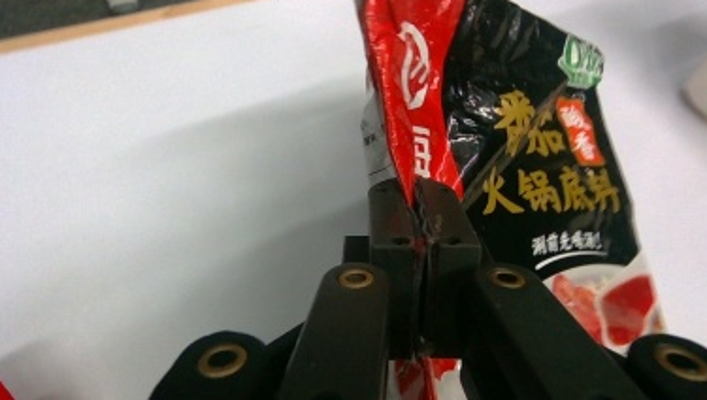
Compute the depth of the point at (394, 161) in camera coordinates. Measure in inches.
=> 4.0 inches
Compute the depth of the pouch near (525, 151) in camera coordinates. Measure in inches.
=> 5.5 inches
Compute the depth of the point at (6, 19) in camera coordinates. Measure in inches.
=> 42.6 inches
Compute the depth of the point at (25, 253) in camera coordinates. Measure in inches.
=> 6.7 inches
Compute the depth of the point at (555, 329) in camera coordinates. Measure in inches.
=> 2.3 inches
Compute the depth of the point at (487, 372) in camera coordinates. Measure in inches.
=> 2.8 inches
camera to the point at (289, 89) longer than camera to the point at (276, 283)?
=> yes
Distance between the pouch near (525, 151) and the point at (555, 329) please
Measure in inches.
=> 3.7 inches
